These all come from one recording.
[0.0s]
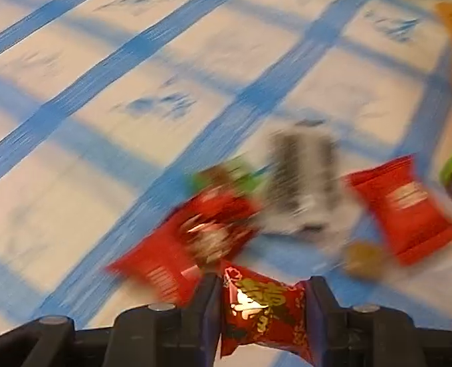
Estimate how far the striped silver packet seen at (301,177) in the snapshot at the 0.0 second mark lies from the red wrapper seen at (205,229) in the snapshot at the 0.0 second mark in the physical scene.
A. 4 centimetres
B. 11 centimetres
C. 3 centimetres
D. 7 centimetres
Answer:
D
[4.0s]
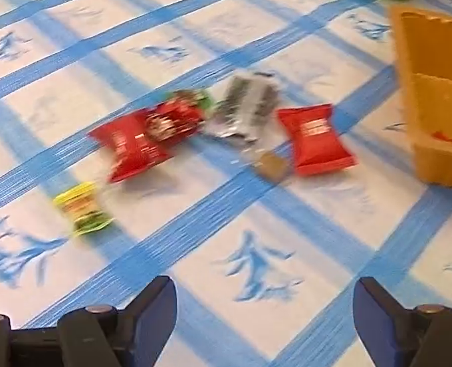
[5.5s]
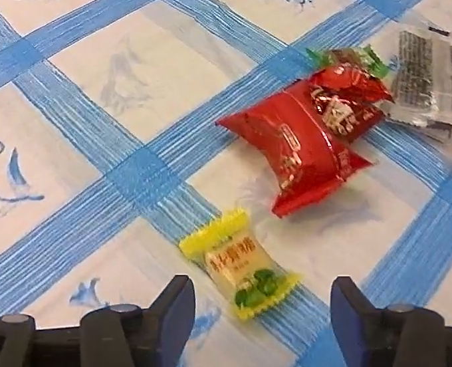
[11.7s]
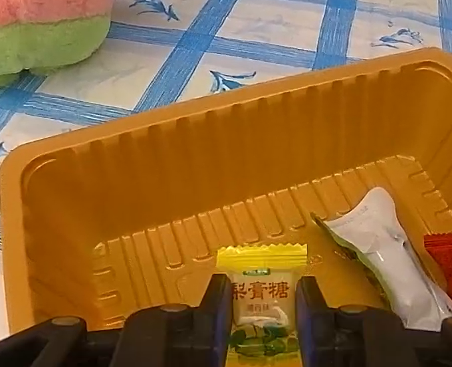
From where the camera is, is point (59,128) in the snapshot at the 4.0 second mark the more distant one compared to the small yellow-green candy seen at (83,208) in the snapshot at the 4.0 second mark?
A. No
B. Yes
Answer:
B
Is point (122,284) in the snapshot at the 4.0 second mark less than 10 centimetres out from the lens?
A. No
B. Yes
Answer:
A
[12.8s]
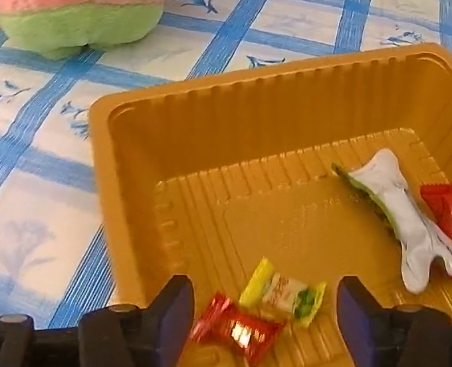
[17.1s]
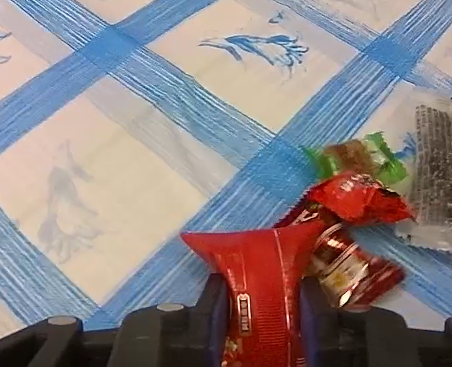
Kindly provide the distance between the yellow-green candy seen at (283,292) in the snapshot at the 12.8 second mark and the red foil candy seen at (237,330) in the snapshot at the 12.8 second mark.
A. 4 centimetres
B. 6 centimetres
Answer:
A
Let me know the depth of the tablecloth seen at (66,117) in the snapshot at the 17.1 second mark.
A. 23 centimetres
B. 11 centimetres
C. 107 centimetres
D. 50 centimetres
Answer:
A
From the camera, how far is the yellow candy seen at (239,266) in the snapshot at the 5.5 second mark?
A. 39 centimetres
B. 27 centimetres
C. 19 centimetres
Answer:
C
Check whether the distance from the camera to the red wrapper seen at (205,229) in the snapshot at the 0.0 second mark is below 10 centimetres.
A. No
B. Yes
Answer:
A
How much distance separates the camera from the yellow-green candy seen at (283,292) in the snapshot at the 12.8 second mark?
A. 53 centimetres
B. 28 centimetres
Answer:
B
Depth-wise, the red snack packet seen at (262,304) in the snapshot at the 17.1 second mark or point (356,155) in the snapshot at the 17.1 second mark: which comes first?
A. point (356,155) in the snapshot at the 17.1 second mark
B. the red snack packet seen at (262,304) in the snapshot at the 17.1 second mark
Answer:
B
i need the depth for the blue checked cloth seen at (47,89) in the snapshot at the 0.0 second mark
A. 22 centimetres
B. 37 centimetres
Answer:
B
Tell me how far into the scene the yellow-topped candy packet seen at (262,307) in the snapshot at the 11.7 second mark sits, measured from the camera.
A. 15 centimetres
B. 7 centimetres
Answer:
A
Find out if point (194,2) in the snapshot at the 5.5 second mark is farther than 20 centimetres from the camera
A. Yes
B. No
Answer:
A
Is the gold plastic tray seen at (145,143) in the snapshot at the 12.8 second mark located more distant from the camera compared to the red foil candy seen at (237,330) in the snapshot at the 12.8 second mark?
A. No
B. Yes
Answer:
B
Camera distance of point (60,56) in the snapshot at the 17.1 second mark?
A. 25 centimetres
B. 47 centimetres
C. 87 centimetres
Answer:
A
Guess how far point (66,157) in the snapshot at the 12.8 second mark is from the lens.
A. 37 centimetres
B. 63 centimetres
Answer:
A
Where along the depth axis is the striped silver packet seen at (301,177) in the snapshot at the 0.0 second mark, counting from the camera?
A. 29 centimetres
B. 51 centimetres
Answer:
A
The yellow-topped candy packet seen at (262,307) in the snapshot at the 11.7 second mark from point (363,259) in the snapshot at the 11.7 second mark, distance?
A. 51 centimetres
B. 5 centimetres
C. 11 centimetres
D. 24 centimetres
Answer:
C
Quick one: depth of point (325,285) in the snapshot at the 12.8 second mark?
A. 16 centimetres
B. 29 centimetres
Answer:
B
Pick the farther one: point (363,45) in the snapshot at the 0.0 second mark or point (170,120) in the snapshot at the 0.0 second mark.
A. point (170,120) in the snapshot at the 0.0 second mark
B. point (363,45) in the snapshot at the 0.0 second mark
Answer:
B
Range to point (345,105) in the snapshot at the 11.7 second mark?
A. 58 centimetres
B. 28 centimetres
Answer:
B
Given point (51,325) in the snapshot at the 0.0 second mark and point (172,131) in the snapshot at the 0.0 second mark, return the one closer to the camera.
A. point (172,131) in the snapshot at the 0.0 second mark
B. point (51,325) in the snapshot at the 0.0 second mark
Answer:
B
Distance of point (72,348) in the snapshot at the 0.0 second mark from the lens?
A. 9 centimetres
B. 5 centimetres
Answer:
A
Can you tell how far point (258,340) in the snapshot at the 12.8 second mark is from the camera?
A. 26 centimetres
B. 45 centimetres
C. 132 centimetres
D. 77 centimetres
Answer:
A
